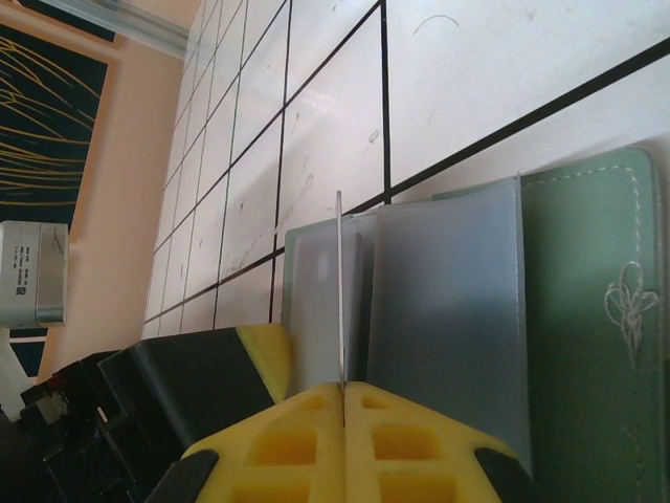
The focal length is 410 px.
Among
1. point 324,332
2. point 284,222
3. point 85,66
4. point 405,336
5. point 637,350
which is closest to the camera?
point 637,350

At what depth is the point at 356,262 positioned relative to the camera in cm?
14.7

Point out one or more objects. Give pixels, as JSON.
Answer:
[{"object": "credit card", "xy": [340, 293]}]

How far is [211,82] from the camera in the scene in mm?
476

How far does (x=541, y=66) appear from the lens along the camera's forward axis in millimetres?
113

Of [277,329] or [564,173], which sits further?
[277,329]

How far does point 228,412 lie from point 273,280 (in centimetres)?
9.8

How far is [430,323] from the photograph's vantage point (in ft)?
0.39

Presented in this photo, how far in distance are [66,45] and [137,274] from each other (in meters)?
0.40

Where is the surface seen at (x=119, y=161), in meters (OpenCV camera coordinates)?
(-0.347, -0.152, 0.664)

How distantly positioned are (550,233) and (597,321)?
2.4 centimetres

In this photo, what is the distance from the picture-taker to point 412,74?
161 mm

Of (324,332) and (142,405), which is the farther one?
(324,332)

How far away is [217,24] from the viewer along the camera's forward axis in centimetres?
50.7

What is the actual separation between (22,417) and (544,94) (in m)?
0.19

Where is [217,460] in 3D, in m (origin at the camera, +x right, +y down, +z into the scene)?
(-0.018, 0.031, 0.062)

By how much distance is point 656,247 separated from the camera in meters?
0.08

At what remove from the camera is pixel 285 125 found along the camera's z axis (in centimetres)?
26.2
